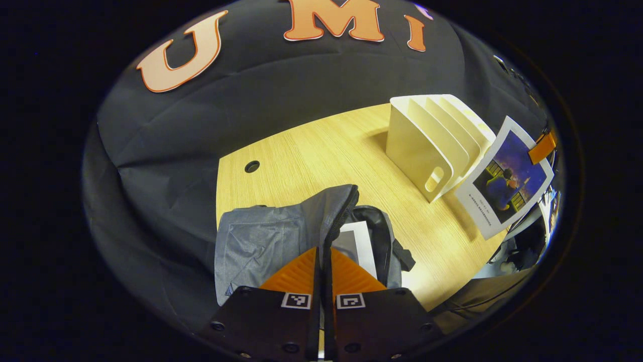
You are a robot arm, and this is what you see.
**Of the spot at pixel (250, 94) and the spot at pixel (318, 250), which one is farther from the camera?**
The spot at pixel (250, 94)

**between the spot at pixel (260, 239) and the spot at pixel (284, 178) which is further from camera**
The spot at pixel (284, 178)

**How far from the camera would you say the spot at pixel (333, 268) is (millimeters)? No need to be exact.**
Around 103 mm

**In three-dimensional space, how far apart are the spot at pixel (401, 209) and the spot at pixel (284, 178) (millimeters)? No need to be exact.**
Around 342 mm

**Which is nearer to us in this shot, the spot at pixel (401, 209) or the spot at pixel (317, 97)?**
The spot at pixel (401, 209)

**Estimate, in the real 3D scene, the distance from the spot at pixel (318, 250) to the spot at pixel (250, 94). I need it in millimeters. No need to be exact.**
Around 537 mm

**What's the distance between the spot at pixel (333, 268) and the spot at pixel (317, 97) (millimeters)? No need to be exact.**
Around 617 mm

